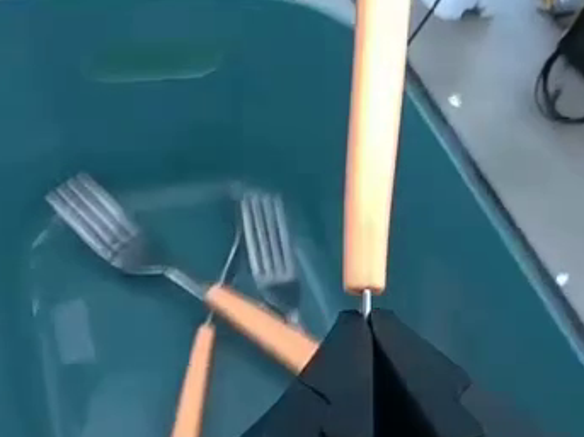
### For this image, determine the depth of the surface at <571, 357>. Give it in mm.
170 mm.

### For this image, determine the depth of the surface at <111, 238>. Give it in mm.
288 mm.

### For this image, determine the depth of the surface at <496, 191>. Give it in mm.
1650 mm.

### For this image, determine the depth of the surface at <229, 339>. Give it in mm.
278 mm.

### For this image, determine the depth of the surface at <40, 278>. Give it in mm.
275 mm.

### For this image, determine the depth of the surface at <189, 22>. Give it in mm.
251 mm.

